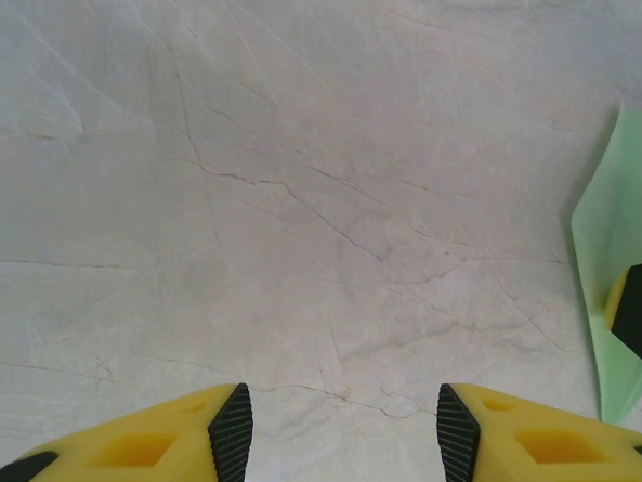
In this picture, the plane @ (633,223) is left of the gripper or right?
right

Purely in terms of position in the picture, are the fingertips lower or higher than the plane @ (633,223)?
lower

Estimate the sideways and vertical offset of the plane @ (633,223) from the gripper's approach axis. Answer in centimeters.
right 18.9; down 3.4

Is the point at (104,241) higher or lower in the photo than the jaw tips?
higher

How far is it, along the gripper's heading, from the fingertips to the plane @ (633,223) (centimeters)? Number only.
18.1

